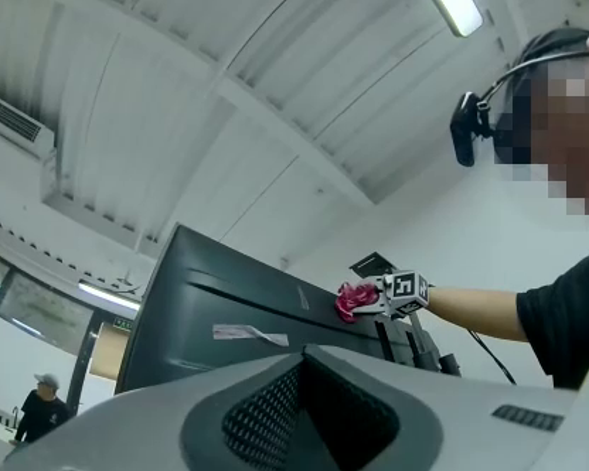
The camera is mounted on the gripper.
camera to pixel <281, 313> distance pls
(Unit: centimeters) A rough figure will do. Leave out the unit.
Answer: 37
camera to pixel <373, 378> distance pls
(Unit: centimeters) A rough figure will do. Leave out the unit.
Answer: 7
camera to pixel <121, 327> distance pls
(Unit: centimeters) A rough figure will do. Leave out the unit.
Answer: 269
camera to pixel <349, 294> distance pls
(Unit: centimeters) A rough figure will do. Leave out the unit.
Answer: 50
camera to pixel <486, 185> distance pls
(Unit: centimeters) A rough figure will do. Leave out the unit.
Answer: 105
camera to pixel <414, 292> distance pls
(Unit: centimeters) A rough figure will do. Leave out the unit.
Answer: 39
